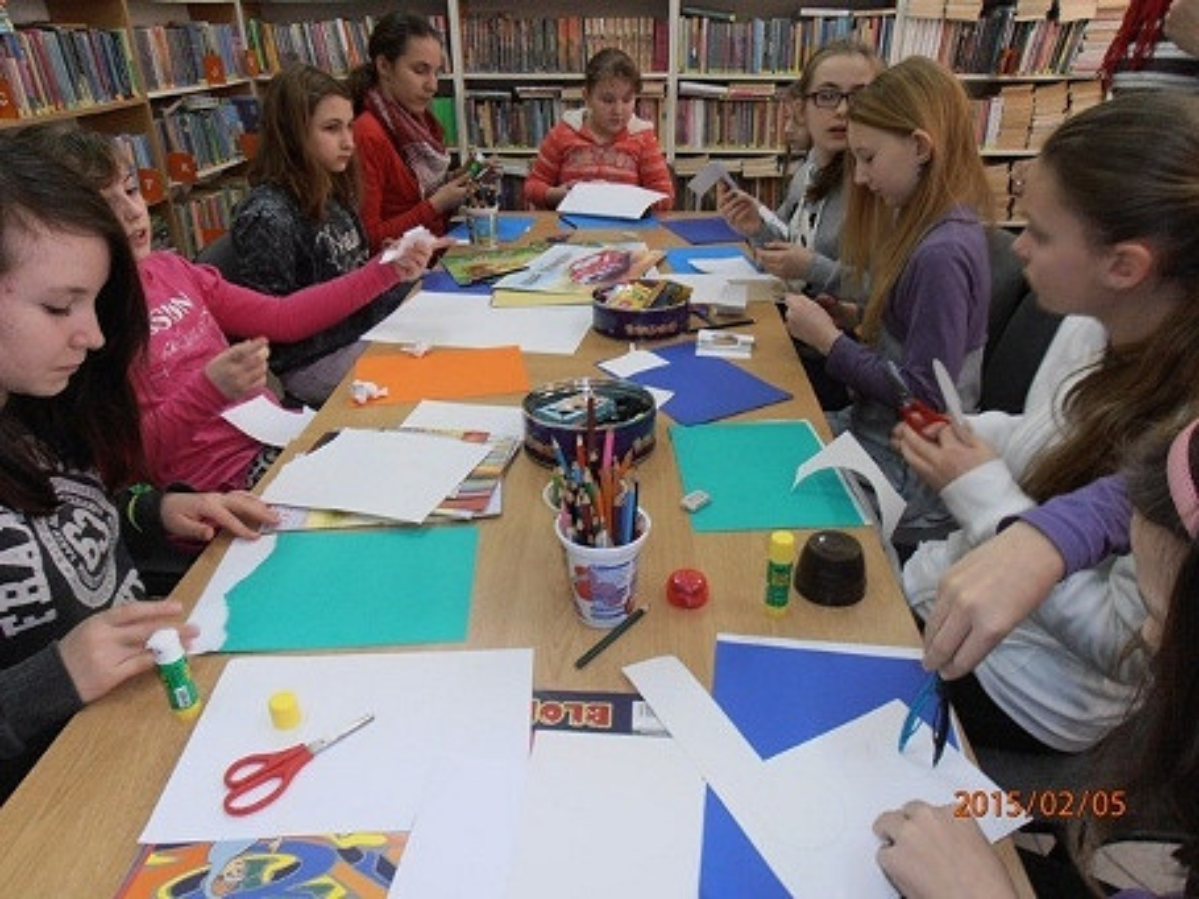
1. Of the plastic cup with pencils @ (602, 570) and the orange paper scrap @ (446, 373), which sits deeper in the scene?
the orange paper scrap
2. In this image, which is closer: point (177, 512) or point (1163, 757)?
point (1163, 757)
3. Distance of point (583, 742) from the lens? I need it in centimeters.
91.5 cm
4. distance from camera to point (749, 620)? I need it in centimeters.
104.0 cm
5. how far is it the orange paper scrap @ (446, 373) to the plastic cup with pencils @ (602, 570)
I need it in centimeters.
68.7 cm
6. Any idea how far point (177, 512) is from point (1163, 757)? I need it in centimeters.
101.1 cm
